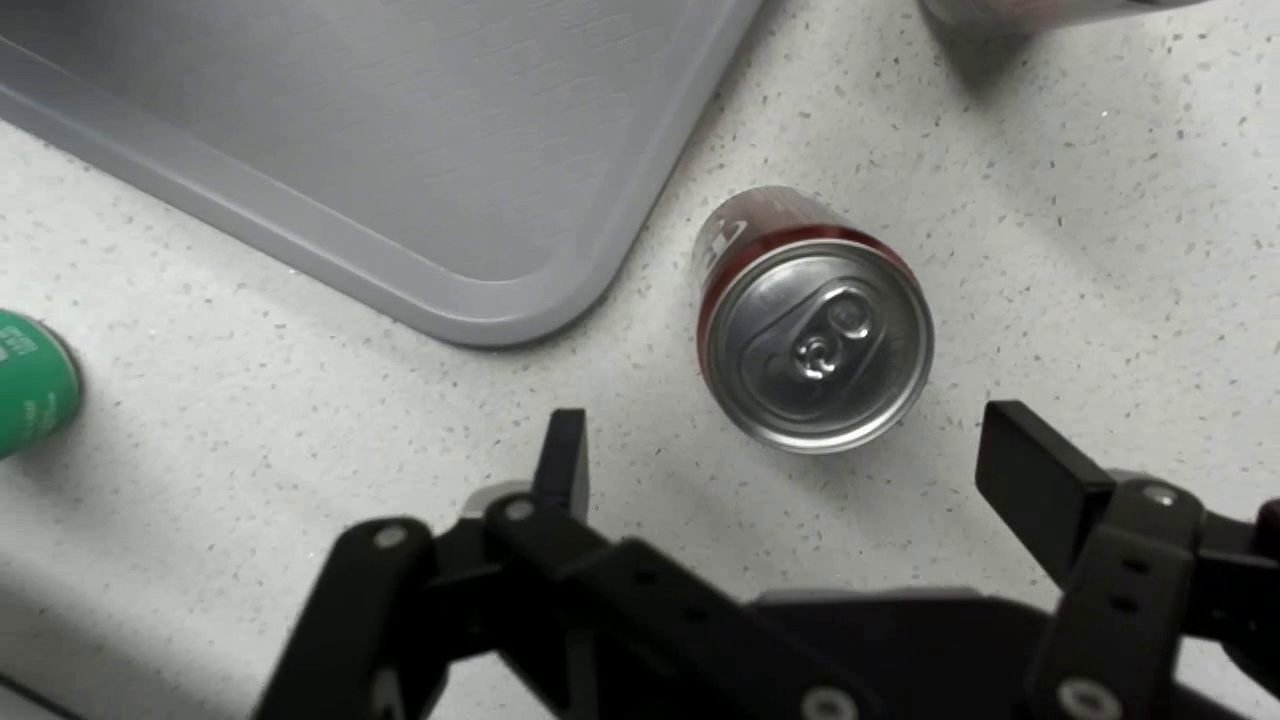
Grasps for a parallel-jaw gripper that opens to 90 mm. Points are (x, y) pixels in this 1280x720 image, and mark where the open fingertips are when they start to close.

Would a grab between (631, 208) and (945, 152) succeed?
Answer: No

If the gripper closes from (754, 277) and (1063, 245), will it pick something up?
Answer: No

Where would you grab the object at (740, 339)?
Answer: [[673, 378], [927, 243]]

